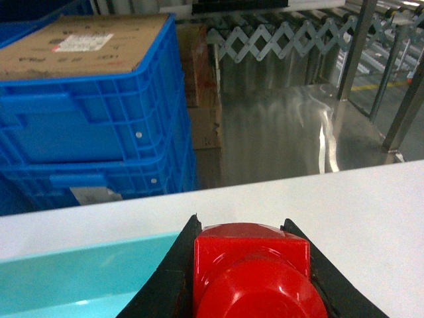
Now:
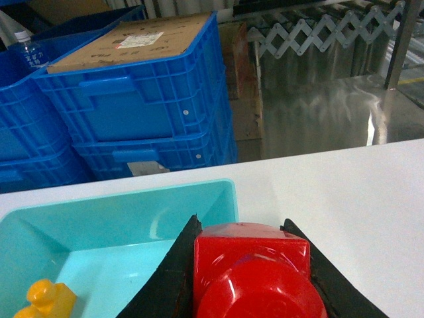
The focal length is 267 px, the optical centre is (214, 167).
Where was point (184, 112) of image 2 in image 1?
[137, 134]
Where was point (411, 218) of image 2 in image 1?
[375, 258]
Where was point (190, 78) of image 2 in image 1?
[144, 98]
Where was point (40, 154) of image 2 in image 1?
out of view
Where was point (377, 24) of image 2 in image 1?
[331, 36]
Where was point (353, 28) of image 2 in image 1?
[310, 38]
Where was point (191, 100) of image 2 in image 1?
[145, 122]
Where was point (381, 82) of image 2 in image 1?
[334, 92]
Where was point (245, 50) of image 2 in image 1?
[204, 53]
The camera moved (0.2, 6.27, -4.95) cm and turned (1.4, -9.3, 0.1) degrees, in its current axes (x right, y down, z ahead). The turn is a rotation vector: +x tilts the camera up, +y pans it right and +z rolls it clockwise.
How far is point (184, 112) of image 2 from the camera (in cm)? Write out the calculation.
Same point in image 1: (137, 134)
Lens distortion: small
Without the rotation = (137, 134) rotated by (-1.4, 9.3, -0.1) degrees = (182, 142)
Disparity in y = 142 - 112 = 30 px
Pixels from centre = 142 - 167 = -25 px
Depth = (focal length × move down - pixels from centre × move ahead) / disparity = (267 × 6.27 - (-25) × (-4.95)) / 30 = (1674.09 - 123.75) / 30 = 1550.34 / 30 = 51.7 cm
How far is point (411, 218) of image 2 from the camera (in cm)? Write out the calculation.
Same point in image 1: (375, 258)
Lens distortion: small
Without the rotation = (375, 258) rotated by (-1.4, 9.3, -0.1) degrees = (443, 277)
Disparity in y = 277 - 218 = 59 px
Pixels from centre = 277 - 167 = 110 px
Depth = (focal length × move down - pixels from centre × move ahead) / disparity = (267 × 6.27 - 110 × (-4.95)) / 59 = (1674.09 - (-544.5)) / 59 = 2218.59 / 59 = 37.6 cm
